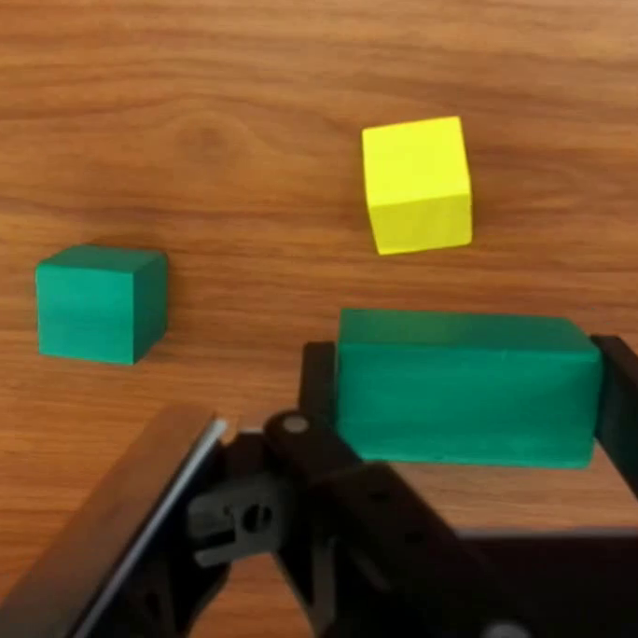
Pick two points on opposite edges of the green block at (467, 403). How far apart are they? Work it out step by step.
True size ≈ 3.8 cm
Edges: (465, 462), (471, 314)
Size in pixels = √((471 - 465)² + (462 - 314)²) = 148 px
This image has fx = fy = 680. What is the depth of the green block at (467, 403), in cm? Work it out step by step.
Depth = focal length × true size / size in pixels = 680 × 3.8 / 148 = 17.5 cm
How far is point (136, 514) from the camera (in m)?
0.096
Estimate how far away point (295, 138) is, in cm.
21.0
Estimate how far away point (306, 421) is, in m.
0.121
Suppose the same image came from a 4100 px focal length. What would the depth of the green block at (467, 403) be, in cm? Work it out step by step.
Depth = focal length × true size / size in pixels = 4100 × 3.8 / 148 = 105.3 cm
